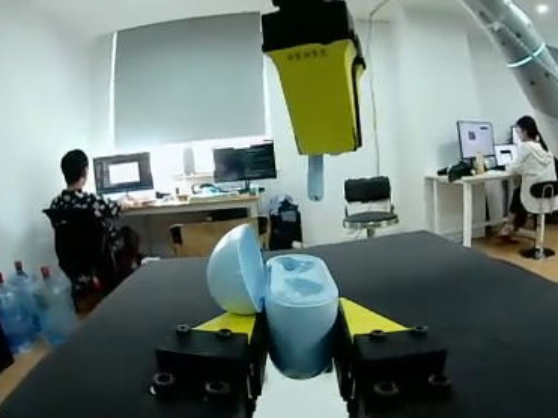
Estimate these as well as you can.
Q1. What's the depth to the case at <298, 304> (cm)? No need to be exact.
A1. Approx. 10 cm.

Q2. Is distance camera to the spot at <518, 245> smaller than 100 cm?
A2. No.

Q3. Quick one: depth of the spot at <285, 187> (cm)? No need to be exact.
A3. Approx. 292 cm.

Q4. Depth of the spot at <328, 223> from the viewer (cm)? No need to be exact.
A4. Approx. 295 cm.

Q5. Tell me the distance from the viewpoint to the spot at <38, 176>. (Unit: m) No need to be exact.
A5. Approx. 1.99 m.

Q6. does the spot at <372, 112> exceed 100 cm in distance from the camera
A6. Yes.

